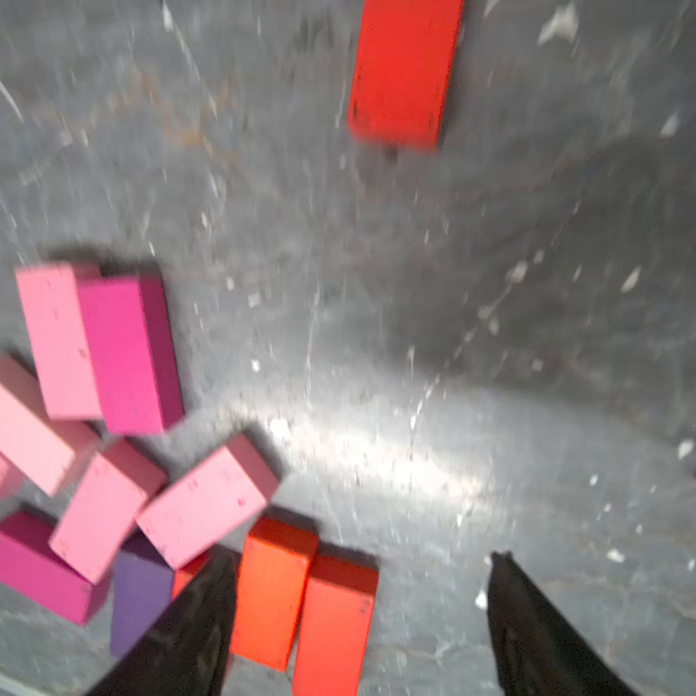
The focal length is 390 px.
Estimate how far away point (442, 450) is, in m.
0.159
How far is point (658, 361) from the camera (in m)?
0.139
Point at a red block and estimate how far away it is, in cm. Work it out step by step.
Position in the image: (408, 32)
Opposite edges: (357, 61), (449, 75)
Span in pixels = sqrt((449 - 357)^2 + (75 - 61)^2) = 93 px
True span ≈ 3.0 cm
Distance from the camera = focal length * true span / span in pixels = 390 * 3.0 / 93 = 12.6 cm
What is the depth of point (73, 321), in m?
0.160
